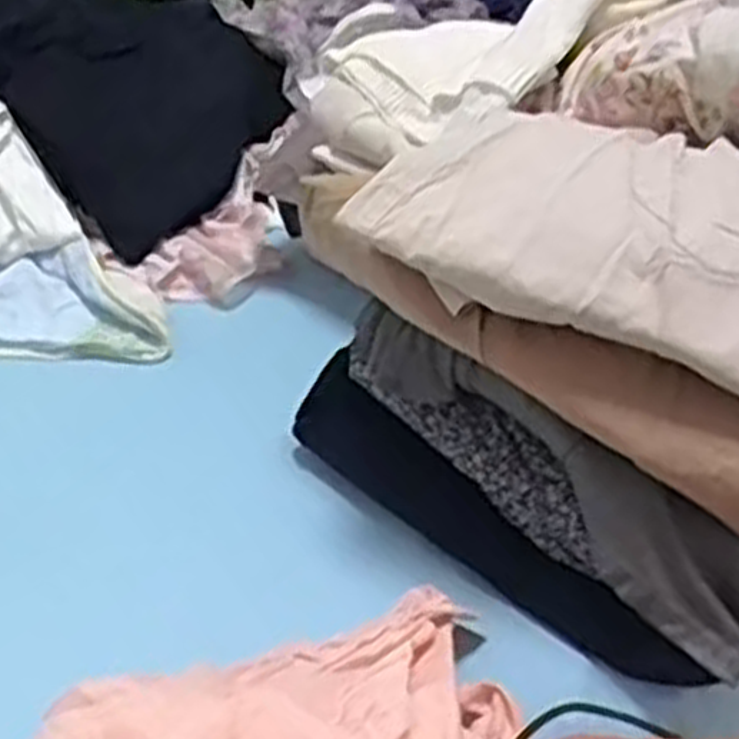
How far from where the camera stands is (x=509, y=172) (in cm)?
62.3

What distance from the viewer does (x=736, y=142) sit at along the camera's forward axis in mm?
696

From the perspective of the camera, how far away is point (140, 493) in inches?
31.39

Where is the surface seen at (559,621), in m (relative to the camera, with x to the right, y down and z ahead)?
(0.112, 0.148, 0.656)

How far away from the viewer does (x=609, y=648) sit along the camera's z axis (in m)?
0.642

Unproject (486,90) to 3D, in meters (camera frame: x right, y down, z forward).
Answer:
(0.077, -0.184, 0.733)

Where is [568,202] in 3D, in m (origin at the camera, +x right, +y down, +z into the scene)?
(0.108, -0.091, 0.603)

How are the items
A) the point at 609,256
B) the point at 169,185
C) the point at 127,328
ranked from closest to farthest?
the point at 609,256 < the point at 127,328 < the point at 169,185

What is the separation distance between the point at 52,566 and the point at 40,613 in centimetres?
3.5

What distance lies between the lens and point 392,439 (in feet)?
2.383

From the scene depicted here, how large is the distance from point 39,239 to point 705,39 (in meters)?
0.562

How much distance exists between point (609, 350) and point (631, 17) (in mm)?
319

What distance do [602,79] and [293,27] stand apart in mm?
500

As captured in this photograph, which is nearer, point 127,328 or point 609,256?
point 609,256

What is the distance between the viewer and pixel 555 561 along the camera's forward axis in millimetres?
650

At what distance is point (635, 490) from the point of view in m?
0.598

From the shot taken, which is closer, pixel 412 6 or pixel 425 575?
pixel 425 575

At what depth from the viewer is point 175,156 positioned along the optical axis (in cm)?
103.5

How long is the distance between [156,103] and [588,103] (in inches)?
18.82

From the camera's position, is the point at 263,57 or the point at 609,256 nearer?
the point at 609,256

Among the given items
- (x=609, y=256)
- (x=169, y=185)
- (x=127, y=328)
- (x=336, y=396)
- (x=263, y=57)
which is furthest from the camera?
(x=263, y=57)

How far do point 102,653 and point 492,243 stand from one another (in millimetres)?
377

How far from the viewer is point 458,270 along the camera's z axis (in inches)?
23.34
